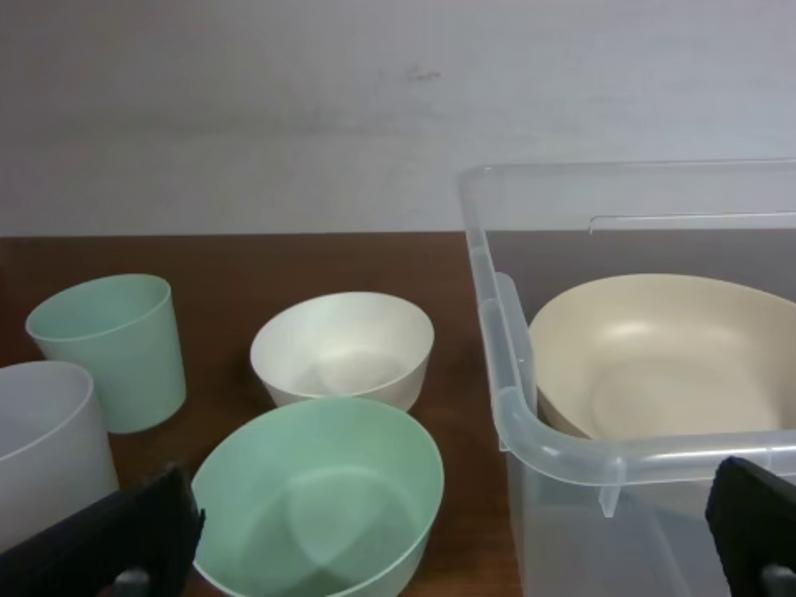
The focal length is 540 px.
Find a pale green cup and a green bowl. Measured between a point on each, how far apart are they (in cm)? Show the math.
Pale green cup: at (131, 354), depth ≈ 31.5 cm
Green bowl: at (319, 483), depth ≈ 30.6 cm
Difference in the image plane ≈ 13.5 cm
Depth difference = 31.5 − 30.6 = 0.9 cm
Total distance = √(difference in the image plane² + depth difference²) = √(13.5² + 0.9²) = 13.5 cm
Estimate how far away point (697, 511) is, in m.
0.173
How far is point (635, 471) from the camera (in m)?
0.151
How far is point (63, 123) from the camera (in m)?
0.581
